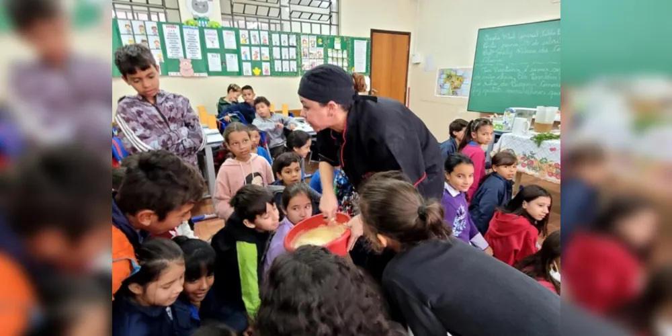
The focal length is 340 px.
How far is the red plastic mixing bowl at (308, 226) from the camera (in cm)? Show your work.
Edge pixels: (284, 237), (348, 242)
True size ≈ 23.2 cm
Size in the image = √((348 − 284)² + (242 − 237)²) = 64 px
Depth = focal length × true size / size in the image = 340 × 23.2 / 64 = 123.2 cm
